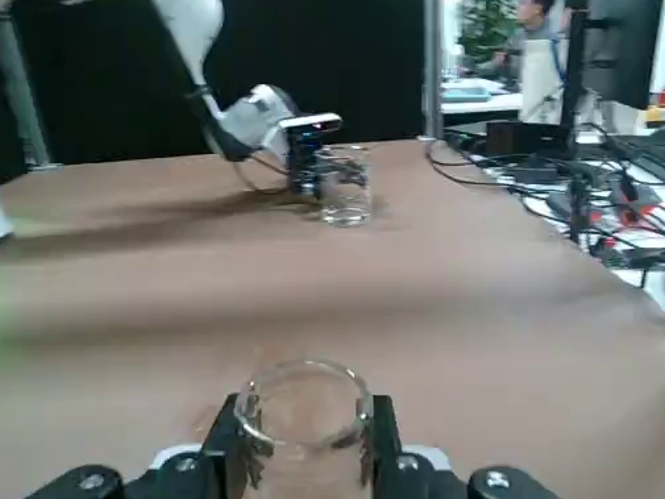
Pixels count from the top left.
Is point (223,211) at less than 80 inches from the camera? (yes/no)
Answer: Yes
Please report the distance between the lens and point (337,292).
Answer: 25.3 inches
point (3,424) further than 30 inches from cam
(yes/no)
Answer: No
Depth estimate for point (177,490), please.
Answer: 3.9 inches
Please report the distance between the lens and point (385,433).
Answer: 4.9 inches
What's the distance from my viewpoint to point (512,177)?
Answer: 42.3 inches
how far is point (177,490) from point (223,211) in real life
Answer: 36.2 inches
